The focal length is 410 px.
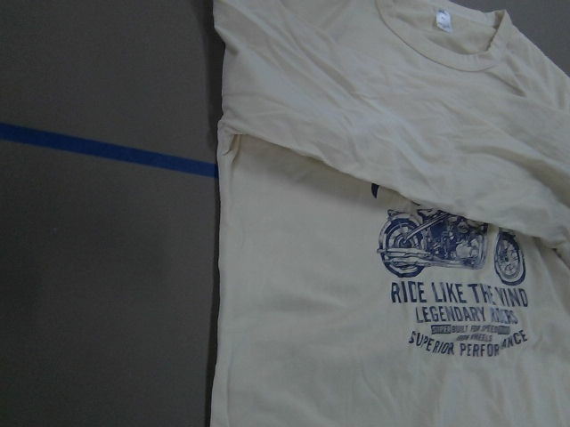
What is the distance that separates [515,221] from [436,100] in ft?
0.44

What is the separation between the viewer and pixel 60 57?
25.8cm

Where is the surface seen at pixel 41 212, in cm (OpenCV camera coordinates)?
(-14.0, -0.2, 23.7)

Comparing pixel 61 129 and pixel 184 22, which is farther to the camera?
pixel 184 22

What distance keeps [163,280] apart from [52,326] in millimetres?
64

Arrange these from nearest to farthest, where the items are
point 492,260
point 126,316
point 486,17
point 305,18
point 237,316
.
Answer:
point 126,316 < point 237,316 < point 305,18 < point 492,260 < point 486,17

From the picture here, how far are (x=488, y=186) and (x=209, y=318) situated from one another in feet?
0.94

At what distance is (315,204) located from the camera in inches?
12.35

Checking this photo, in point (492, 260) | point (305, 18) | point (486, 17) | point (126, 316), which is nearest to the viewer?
point (126, 316)

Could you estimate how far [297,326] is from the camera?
285 mm

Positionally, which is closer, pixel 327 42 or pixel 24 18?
pixel 24 18

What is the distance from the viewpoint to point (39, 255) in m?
0.23

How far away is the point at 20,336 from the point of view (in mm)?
221

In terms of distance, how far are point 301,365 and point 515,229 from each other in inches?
9.65

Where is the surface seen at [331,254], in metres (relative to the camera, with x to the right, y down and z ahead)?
(0.035, 0.029, 0.309)

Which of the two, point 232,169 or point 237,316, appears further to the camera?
point 232,169

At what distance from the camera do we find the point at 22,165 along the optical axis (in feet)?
0.78

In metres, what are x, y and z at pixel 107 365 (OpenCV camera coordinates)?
(-0.101, 0.085, 0.236)

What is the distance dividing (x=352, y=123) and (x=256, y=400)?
0.22 metres

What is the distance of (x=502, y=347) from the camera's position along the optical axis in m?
0.36

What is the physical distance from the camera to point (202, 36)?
0.30 meters

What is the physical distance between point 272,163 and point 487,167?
22.6 centimetres

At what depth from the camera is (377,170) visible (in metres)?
0.33
